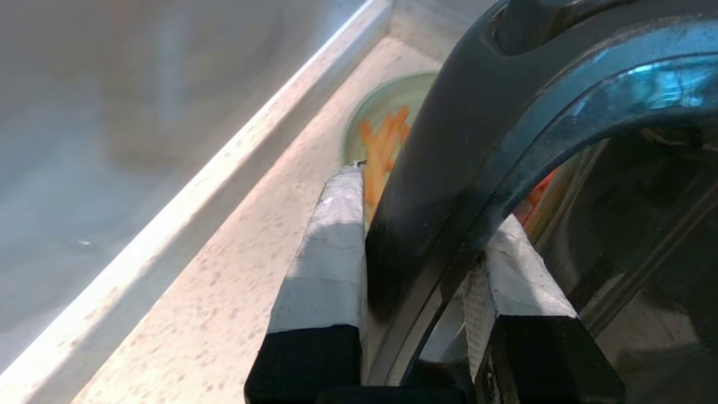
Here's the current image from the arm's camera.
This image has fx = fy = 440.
Quick one: depth of the handle seen at (x=544, y=110), in mm? -> 74 millimeters.
From the camera, how far is the surface at (x=408, y=93), in mm? -> 354 millimeters.
Does the surface at (x=318, y=164) appear deeper in the image than the surface at (x=597, y=95)? Reply YES or NO. -> YES.
